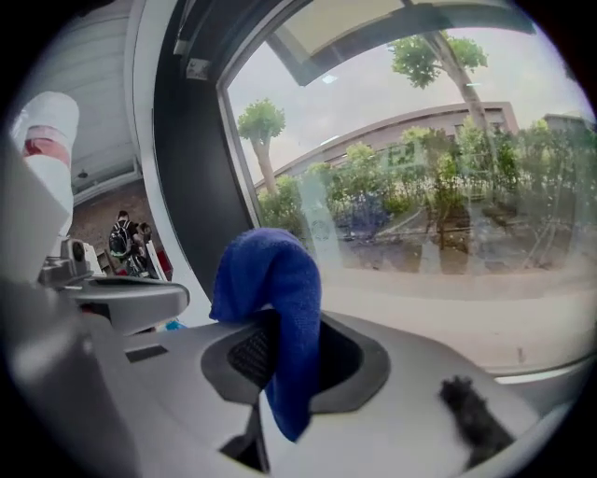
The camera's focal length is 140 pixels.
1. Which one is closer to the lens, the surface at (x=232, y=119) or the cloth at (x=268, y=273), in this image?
the cloth at (x=268, y=273)
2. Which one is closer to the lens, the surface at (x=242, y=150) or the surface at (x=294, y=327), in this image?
the surface at (x=294, y=327)
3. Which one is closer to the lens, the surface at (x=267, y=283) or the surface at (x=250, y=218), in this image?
the surface at (x=267, y=283)
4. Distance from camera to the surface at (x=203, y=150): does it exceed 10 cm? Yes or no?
yes
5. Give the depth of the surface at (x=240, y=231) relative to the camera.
23.0 cm
